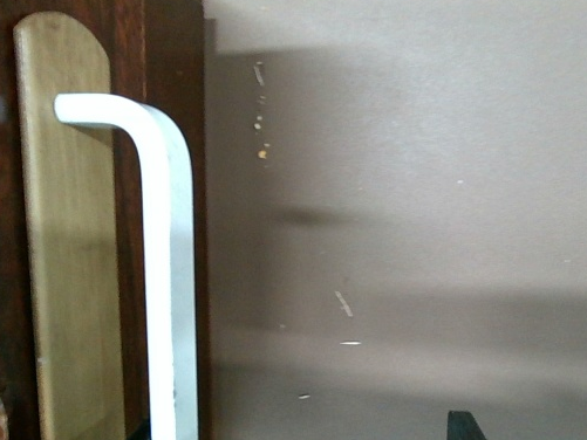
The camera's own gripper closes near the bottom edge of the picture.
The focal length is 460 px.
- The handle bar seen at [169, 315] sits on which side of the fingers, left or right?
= left
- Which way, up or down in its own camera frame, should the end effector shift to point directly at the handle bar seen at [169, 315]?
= up
